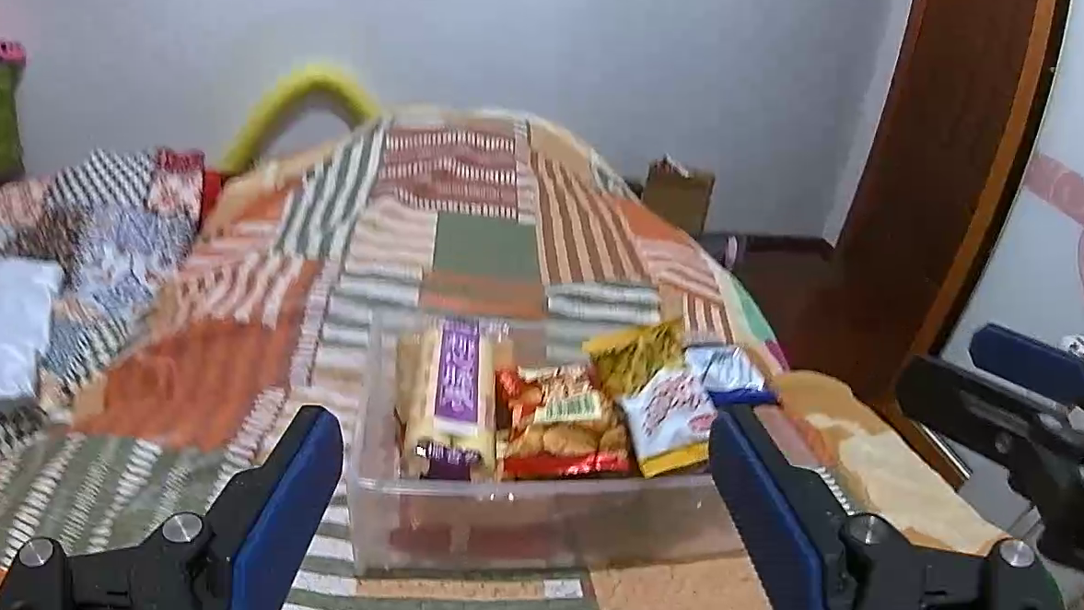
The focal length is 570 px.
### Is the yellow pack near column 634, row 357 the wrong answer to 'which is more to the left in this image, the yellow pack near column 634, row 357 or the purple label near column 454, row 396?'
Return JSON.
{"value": "yes"}

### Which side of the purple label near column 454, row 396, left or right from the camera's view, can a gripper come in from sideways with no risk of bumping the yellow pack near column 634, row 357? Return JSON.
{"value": "left"}

